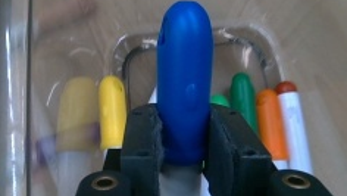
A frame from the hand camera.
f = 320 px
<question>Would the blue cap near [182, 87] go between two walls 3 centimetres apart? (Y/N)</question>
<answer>Y</answer>
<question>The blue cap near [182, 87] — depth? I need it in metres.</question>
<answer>Depth: 0.096 metres.</answer>
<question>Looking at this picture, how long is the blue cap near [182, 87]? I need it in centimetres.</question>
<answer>5.0 centimetres, roughly.</answer>
